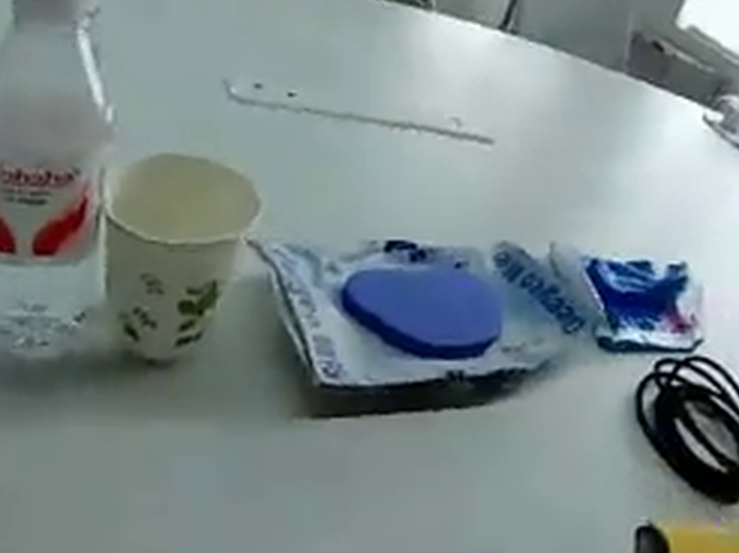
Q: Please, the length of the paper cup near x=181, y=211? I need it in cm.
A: 9.2 cm
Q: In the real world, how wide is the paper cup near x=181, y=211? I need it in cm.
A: 5.7 cm
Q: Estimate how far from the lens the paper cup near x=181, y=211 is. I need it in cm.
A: 30.0 cm
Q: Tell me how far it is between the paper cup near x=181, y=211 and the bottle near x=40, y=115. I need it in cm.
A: 10.2 cm
